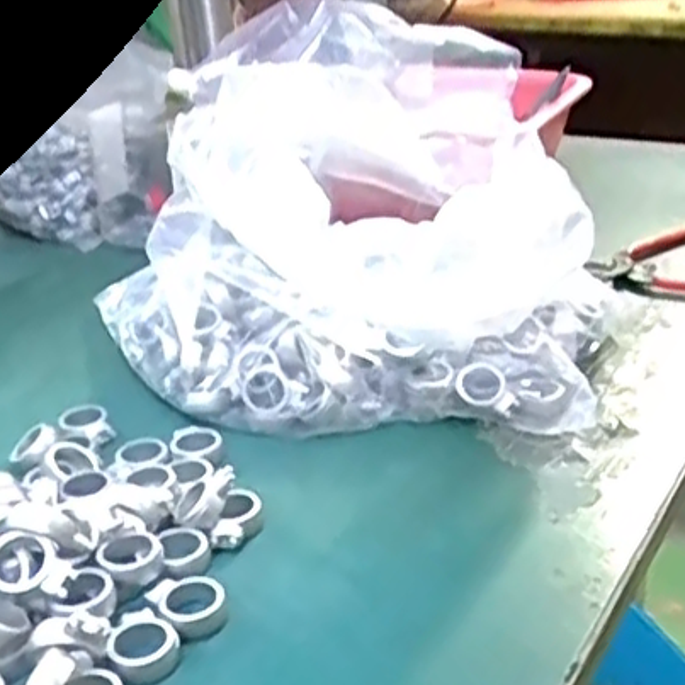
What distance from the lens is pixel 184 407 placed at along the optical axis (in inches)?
19.98

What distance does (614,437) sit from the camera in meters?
0.469

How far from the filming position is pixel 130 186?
2.536 ft

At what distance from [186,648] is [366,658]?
67 mm

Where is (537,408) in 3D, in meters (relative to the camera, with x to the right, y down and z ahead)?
(0.098, 0.033, 0.488)

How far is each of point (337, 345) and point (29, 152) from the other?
385 millimetres

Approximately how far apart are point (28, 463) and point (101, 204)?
1.107ft

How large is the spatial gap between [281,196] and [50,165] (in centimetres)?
34.9

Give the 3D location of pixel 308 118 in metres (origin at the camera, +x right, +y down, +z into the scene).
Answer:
(-0.020, -0.129, 0.570)

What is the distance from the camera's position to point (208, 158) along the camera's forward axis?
19.54 inches

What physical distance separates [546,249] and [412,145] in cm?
14.9

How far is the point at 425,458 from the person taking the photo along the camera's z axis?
46.8 centimetres

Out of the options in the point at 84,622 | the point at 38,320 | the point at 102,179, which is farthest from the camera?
the point at 102,179

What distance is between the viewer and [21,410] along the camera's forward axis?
1.741 feet

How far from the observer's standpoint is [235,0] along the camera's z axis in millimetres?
903

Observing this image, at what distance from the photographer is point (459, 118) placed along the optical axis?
0.780 metres

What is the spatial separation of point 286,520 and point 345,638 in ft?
0.247

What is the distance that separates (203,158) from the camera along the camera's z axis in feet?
1.633

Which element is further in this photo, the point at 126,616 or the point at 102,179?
the point at 102,179

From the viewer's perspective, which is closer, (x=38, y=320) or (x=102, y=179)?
(x=38, y=320)

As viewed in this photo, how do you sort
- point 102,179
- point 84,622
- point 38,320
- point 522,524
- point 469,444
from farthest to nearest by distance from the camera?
point 102,179 > point 38,320 > point 469,444 > point 522,524 > point 84,622

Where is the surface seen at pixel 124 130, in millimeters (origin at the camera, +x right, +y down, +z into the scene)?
(-170, -165, 770)

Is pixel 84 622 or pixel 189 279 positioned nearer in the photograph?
pixel 84 622
